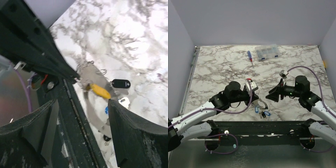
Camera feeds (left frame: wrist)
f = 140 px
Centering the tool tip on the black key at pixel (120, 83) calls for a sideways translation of 9.0 centimetres right.
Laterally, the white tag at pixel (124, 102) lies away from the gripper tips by 9.5 centimetres right.
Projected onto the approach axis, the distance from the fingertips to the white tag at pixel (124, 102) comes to 9.9 centimetres.
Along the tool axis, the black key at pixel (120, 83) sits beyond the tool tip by 14.8 centimetres.
